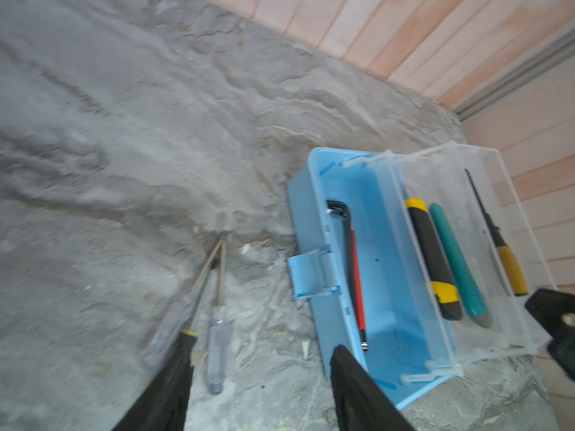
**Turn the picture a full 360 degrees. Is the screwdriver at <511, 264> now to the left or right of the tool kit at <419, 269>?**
Right

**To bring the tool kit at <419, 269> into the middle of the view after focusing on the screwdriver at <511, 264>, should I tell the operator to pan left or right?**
Left

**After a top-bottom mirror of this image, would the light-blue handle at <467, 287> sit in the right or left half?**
Right

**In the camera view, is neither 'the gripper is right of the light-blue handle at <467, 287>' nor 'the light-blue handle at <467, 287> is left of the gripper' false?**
No

